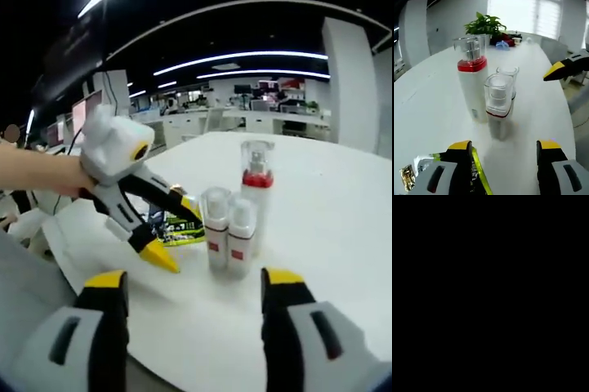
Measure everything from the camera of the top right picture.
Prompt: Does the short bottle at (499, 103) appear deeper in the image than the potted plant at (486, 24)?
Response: No.

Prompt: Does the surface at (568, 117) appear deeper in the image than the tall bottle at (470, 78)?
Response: Yes.

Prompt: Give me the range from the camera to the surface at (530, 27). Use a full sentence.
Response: The surface at (530, 27) has a depth from the camera of 151.3cm.

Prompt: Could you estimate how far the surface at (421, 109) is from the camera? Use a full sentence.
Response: Along the camera's viewing axis, the surface at (421, 109) is 23.3cm out.

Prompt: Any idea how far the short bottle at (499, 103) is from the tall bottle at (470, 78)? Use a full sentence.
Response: The direct distance between the short bottle at (499, 103) and the tall bottle at (470, 78) works out to 5.4cm.

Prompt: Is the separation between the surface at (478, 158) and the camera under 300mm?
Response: Yes.

